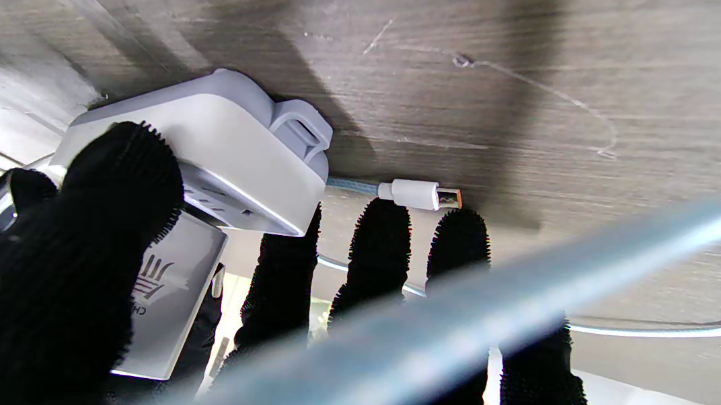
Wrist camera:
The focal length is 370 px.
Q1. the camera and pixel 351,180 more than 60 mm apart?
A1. Yes

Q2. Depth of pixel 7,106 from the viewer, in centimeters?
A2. 18.2

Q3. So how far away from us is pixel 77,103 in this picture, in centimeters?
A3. 15.1

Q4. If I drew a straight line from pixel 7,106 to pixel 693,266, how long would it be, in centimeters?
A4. 30.9

